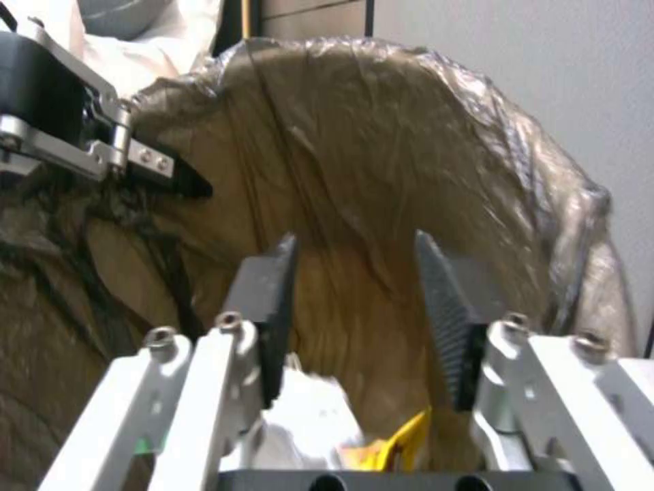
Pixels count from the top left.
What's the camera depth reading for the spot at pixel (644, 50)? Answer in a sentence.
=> The distance from the camera to the spot at pixel (644, 50) is 46.1 centimeters.
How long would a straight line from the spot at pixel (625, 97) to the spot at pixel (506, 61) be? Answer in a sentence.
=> The estimated distance from the spot at pixel (506, 61) to the spot at pixel (625, 97) is 17.4 centimeters.
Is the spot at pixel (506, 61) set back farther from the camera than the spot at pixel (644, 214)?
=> yes
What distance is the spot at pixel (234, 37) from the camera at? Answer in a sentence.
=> The camera is separated from the spot at pixel (234, 37) by 94.6 centimeters.
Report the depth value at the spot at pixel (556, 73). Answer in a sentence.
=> The spot at pixel (556, 73) appears at a camera distance of 52.9 centimeters.
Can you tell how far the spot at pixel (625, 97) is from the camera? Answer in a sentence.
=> In camera coordinates, the spot at pixel (625, 97) has a depth of 48.3 centimeters.
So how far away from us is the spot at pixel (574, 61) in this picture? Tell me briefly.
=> The depth of the spot at pixel (574, 61) is 51.2 centimeters.
